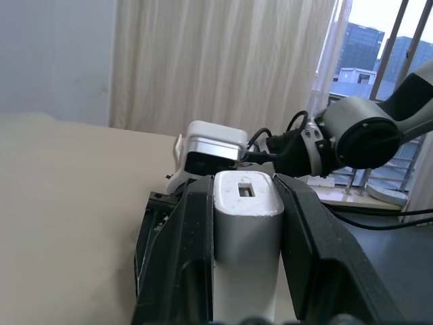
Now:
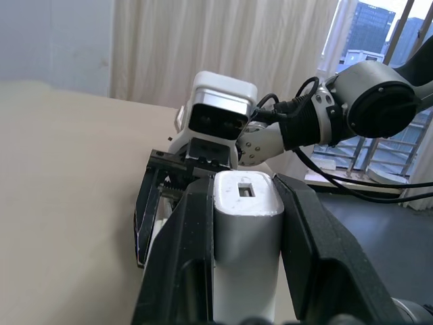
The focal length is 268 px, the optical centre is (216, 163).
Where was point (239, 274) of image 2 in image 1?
moved
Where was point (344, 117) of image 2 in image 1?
[332, 150]
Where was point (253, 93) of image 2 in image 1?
[243, 138]
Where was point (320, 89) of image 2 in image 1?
[309, 124]
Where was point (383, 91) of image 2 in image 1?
[367, 127]
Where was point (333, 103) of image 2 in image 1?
[321, 138]
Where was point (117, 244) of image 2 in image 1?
[117, 285]
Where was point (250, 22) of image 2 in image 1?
[245, 47]
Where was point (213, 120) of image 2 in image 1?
[207, 165]
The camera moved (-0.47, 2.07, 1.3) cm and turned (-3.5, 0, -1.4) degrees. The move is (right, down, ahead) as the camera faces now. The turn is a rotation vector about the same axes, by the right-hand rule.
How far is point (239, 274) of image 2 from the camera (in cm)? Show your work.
Same point in image 1: it moved, so can't triangulate
Depth by eye ≈ 8.7 cm
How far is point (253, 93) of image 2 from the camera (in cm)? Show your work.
Same point in image 1: (243, 138)
Lens distortion: small
Corrected for the turn = (243, 138) rotated by (3.5, 0, 1.4) degrees = (244, 122)
Parallax in y = 122 − 93 = 29 px
Pixels from centre = 122 − 163 = -41 px
Depth = (focal length × move down − pixels from centre × move ahead) ÷ parallax = (268 × 2.07 − (-41) × 1.3) ÷ 29 = (554.76 − (-53.3)) ÷ 29 = 608.06 ÷ 29 = 21.0 cm
